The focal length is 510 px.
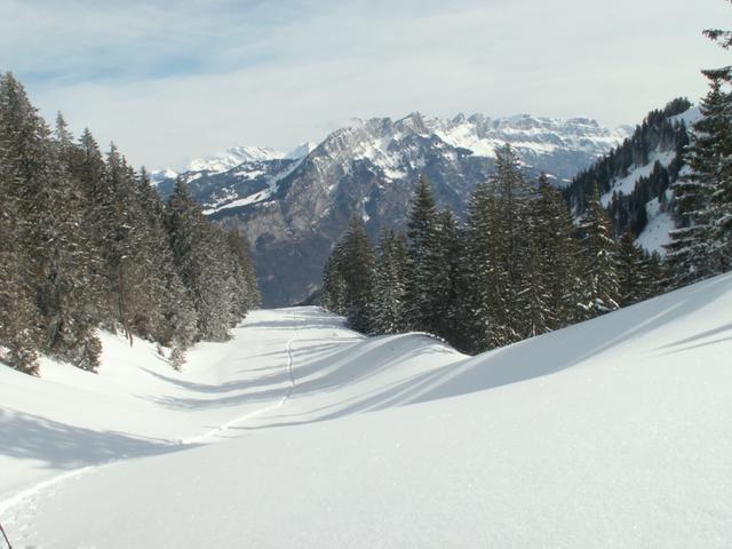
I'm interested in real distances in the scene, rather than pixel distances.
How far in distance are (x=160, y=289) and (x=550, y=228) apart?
31153 mm

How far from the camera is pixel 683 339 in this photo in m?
9.70

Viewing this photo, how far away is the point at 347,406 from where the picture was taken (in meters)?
20.7

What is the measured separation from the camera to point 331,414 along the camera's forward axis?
20.1 metres

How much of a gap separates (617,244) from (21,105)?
138ft

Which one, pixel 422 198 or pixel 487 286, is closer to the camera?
pixel 487 286

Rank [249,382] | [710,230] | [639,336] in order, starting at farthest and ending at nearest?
[249,382]
[710,230]
[639,336]

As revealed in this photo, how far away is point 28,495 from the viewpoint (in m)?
9.21

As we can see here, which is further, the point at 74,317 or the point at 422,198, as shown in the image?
the point at 422,198

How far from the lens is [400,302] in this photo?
48.4m

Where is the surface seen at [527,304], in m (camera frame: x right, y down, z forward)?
(9.91, 1.86, 31.12)

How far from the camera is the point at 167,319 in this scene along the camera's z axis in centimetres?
4516

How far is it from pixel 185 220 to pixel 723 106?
45.2 metres

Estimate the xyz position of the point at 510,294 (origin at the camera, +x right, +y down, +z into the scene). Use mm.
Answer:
(8982, 1243, 31562)

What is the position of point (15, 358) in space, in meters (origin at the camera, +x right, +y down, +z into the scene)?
(-14.68, 3.52, 21.30)

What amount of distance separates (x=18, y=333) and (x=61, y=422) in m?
7.15

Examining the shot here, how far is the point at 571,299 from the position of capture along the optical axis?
3238 cm

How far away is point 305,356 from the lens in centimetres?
4225

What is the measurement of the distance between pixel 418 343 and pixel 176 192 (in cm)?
3417

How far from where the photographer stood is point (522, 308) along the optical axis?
31.6m

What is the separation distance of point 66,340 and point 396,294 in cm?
2855

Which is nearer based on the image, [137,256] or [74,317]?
[74,317]

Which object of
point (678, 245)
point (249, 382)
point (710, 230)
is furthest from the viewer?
point (249, 382)
